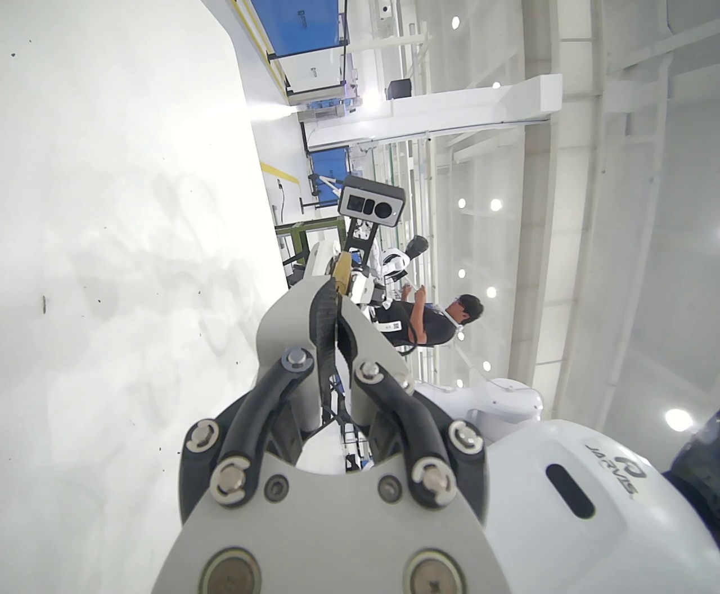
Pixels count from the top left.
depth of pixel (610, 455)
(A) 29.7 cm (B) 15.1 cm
A
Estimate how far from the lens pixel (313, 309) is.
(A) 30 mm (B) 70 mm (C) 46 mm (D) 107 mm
D
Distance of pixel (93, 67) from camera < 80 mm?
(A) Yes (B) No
B
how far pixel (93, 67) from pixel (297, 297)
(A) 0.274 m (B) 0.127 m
A
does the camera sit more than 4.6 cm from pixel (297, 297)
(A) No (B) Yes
B
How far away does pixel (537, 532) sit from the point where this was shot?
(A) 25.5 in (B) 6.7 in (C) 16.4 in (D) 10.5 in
D
